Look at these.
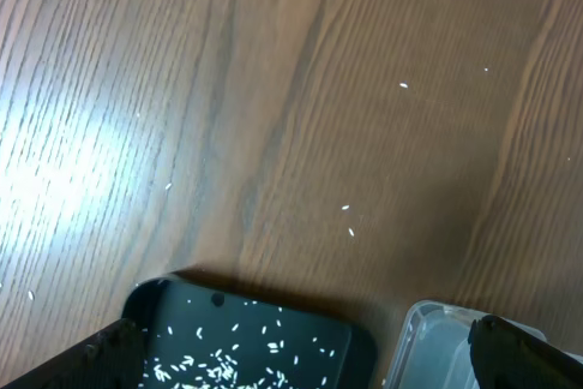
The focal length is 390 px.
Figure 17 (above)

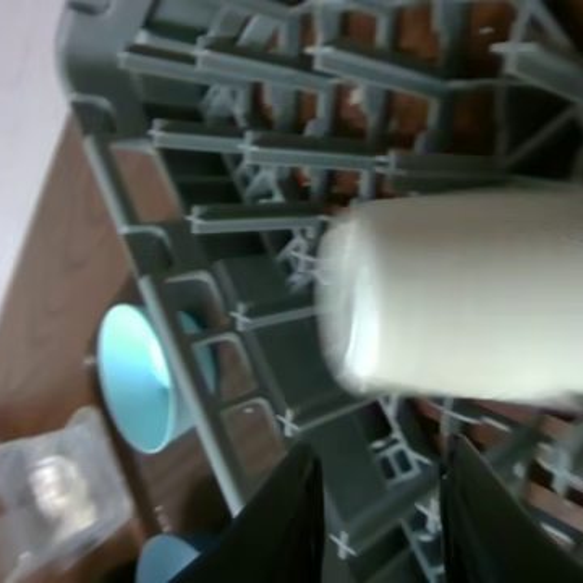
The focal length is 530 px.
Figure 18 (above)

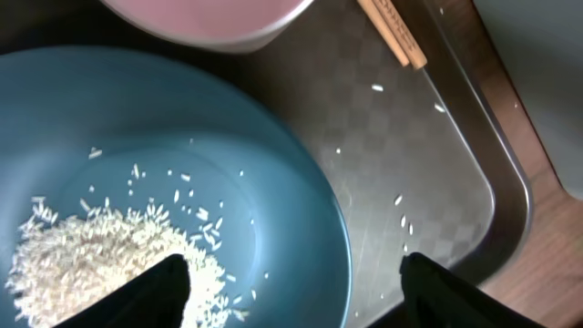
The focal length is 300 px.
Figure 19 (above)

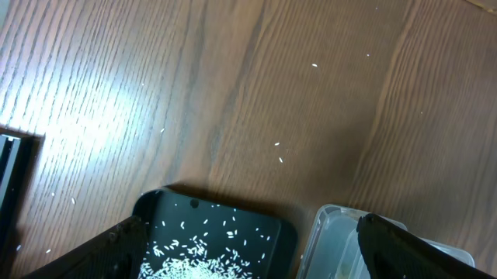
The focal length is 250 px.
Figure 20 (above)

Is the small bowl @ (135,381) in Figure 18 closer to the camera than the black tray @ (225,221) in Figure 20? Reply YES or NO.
NO
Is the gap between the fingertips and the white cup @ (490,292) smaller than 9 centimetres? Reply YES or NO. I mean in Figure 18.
YES
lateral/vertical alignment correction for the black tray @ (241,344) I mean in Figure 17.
Left by 5.0 centimetres; down by 16.9 centimetres
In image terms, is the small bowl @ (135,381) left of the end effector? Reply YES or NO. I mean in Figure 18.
YES
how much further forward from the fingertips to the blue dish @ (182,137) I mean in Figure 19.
7.3 centimetres
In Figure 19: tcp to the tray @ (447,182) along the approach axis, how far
9.1 centimetres
